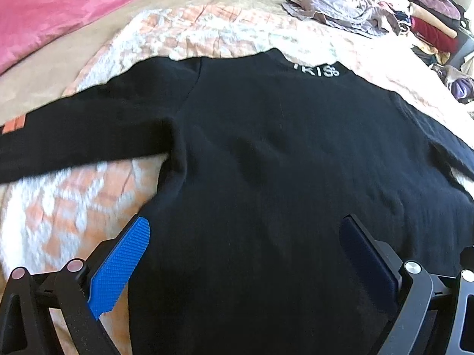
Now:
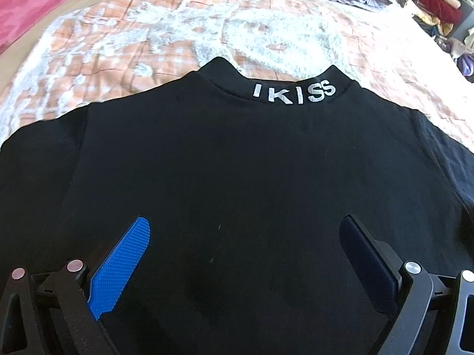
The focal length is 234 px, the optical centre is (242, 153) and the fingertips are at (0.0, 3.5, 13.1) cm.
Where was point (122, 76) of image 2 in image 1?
[212, 51]
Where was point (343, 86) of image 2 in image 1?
[344, 71]
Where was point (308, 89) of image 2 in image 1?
[323, 69]
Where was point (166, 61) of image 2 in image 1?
[238, 49]
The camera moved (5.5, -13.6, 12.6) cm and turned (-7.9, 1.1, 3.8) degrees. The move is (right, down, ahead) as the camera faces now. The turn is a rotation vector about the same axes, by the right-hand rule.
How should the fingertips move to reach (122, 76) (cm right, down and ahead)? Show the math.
In image 1: (212, 51)
Lens distortion: too large to triangulate
Estimated depth: about 21.6 cm
Right of the camera: about -12.8 cm
Down from the camera: about -8.2 cm
Offset = (right, down, depth) - fingertips = (-12.8, -8.2, 21.6) - (0.0, 3.5, 13.1) = (-12.8, -11.7, 8.5) cm
Would the fingertips close on that exact spot? no
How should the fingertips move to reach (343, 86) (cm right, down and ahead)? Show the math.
In image 1: (344, 71)
Lens distortion: too large to triangulate
Estimated depth: about 22.8 cm
Right of the camera: about 10.8 cm
Down from the camera: about -7.2 cm
Offset = (right, down, depth) - fingertips = (10.8, -7.2, 22.8) - (0.0, 3.5, 13.1) = (10.8, -10.7, 9.7) cm
Would the fingertips close on that exact spot? no
